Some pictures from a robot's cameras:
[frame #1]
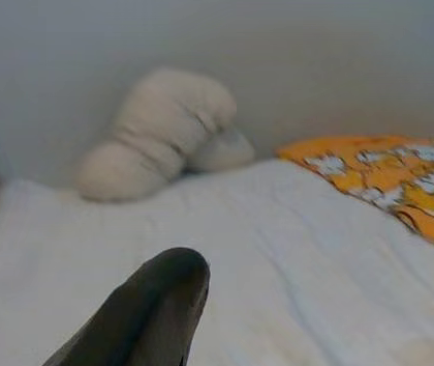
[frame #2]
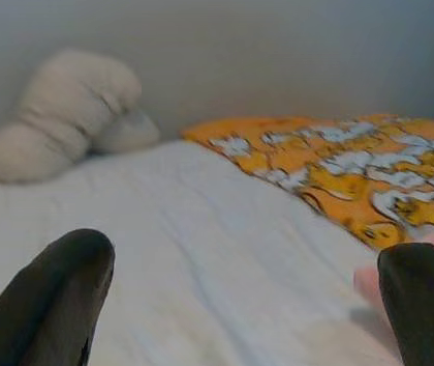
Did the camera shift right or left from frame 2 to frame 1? left
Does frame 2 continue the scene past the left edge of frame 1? no
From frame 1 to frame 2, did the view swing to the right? yes
